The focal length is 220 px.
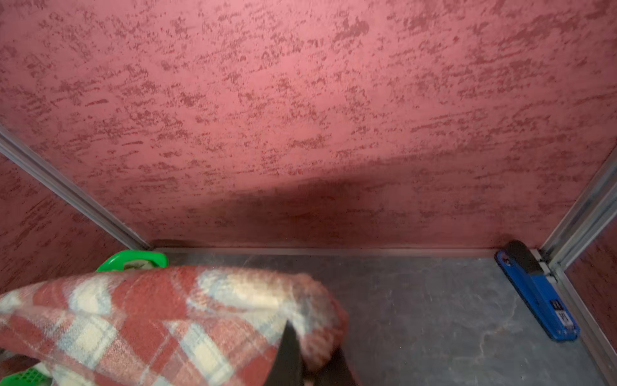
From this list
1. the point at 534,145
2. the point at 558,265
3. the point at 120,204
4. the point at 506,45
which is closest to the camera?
the point at 506,45

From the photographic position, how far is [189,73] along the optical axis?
34.0 cm

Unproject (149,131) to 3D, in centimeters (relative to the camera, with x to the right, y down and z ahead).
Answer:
(-31.2, -10.7, 43.6)

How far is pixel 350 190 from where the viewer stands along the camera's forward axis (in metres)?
0.45

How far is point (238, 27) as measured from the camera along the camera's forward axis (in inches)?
11.29

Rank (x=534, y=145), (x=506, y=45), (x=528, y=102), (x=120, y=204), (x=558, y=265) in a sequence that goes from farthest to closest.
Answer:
(x=120, y=204) > (x=558, y=265) > (x=534, y=145) > (x=528, y=102) > (x=506, y=45)

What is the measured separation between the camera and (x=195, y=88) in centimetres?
35.6

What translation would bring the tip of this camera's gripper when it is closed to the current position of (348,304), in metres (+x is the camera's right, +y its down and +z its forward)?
(0.100, 0.196, 0.394)

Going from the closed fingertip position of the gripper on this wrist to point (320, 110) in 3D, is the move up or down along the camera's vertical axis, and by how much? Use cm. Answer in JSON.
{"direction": "up", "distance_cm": 16.5}

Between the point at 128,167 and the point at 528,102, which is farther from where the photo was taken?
the point at 128,167

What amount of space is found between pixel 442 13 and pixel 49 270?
3.324 feet

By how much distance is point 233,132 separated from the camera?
400 millimetres

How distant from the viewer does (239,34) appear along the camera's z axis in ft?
0.96

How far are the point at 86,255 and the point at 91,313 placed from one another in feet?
2.56

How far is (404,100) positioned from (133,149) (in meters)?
0.56

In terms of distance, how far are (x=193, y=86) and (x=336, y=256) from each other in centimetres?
47.7

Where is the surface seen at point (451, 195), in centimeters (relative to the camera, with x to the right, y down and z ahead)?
(28.4, 1.5, 41.8)

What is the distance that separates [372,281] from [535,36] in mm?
463

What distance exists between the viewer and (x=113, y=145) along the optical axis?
488mm

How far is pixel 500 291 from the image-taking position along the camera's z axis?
1.396ft

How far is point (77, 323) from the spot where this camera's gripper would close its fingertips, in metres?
0.16

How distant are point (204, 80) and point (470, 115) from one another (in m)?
0.41

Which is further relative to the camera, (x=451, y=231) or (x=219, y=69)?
(x=451, y=231)

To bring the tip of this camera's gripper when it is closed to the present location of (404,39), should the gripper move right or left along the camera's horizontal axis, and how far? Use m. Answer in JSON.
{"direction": "right", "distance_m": 0.125}

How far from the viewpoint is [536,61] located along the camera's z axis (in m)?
0.26

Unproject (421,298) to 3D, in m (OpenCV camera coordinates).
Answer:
(0.247, 0.217, 0.455)

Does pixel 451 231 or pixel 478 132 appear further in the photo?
pixel 451 231
